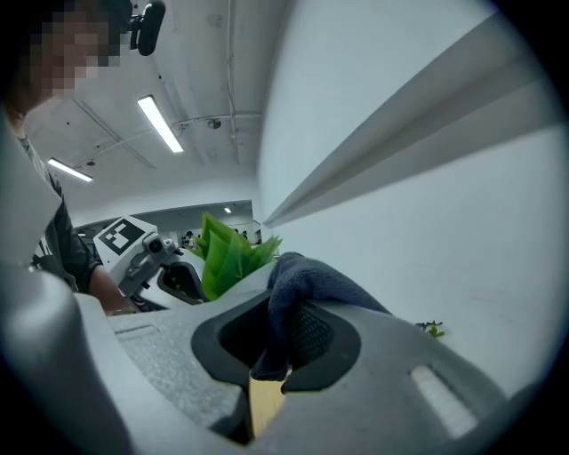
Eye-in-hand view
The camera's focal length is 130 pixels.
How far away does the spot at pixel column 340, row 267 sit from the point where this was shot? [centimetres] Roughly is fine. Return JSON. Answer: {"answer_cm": 74}
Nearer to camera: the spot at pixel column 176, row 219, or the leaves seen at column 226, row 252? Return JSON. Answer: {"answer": "leaves seen at column 226, row 252"}
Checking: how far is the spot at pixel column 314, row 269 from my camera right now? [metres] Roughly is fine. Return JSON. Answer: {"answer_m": 0.08}
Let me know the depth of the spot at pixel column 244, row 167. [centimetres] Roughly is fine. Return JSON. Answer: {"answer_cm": 314}
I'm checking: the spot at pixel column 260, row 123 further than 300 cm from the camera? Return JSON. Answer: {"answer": false}
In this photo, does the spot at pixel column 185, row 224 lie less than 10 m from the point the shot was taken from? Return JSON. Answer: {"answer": true}
